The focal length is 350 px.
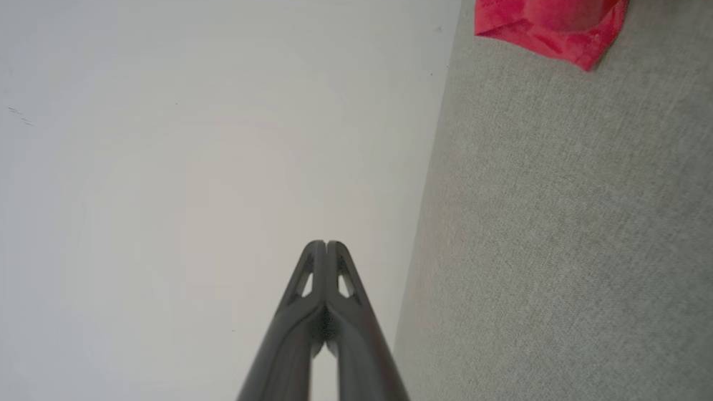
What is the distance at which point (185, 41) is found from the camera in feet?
1.63

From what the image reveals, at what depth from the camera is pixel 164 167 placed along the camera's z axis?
22.08 inches

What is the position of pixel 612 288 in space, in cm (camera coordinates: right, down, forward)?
(11.0, 3.8, 16.3)

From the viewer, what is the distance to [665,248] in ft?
0.46

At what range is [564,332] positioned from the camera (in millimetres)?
192

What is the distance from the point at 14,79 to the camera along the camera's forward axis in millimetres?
482

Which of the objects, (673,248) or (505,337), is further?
(505,337)

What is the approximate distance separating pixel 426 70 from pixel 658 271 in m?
0.48

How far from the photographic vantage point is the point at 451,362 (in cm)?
32.9

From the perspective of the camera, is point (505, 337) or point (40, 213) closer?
point (505, 337)

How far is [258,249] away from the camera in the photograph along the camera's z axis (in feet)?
2.08

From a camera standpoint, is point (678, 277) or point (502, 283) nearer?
point (678, 277)

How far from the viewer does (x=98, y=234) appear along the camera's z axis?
23.05 inches

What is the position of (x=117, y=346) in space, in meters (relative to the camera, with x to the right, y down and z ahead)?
(-0.484, 0.297, 0.673)

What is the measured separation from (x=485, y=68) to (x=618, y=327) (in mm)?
188

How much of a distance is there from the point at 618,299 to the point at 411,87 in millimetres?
469

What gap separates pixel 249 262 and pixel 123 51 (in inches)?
15.86

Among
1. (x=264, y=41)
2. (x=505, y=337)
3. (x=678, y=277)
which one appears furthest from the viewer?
(x=264, y=41)

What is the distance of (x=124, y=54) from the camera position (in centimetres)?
49.1

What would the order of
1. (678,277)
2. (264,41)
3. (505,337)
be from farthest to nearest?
1. (264,41)
2. (505,337)
3. (678,277)

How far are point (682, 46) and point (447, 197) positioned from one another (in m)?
0.22

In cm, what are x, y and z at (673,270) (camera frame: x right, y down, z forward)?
(11.6, 2.5, 13.8)

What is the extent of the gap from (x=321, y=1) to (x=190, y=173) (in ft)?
1.13
